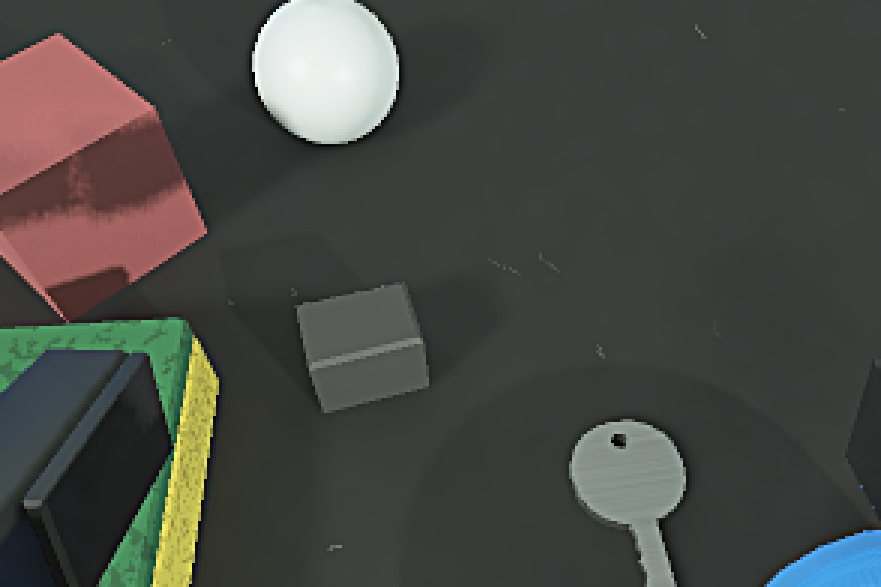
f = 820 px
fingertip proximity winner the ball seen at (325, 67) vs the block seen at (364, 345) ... The block.
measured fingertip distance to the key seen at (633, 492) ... 4.2 inches.
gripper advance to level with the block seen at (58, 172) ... 4.4 inches.
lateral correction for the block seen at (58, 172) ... 4.2 inches left.
